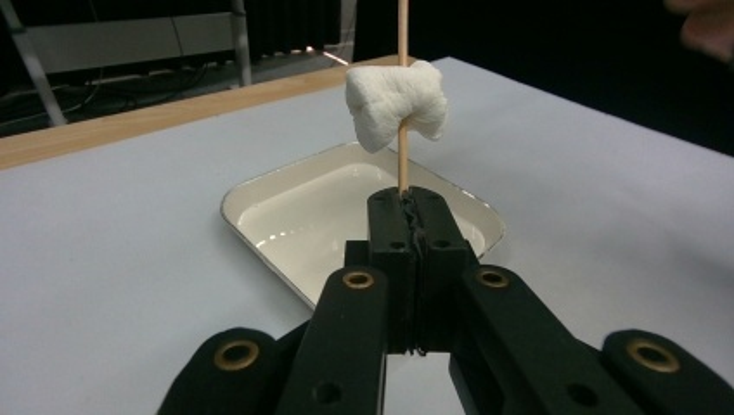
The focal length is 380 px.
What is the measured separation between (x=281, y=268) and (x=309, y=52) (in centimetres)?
243.8

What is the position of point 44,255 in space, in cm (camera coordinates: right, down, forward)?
(-19.0, 2.8, 21.9)

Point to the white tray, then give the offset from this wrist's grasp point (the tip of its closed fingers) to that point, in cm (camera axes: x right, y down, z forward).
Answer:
[260,194], offset (-8.6, -1.7, 15.7)

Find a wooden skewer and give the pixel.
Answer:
(404,156)

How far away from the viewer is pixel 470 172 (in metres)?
0.340

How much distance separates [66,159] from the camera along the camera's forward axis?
0.293m

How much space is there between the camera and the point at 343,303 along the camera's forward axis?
0.066 m

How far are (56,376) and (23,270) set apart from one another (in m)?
0.079

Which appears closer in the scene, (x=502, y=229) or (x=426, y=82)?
(x=426, y=82)

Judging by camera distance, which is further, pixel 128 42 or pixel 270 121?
pixel 128 42

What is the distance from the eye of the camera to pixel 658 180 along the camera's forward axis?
0.366 metres

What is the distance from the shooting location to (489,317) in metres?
0.062

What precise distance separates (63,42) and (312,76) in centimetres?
129.2

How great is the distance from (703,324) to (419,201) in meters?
0.243

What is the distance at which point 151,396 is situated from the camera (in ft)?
0.540

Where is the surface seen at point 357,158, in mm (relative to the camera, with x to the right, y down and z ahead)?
(-8, -43, 323)

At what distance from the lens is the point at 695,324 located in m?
0.229

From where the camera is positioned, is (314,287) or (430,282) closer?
(430,282)

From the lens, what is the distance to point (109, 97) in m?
1.680
